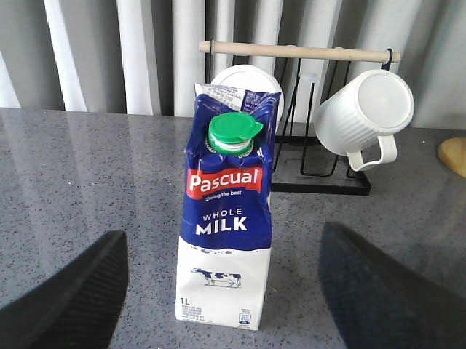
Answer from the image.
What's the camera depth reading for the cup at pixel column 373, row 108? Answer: 38.6 centimeters
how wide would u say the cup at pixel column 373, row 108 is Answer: 11.3 centimeters
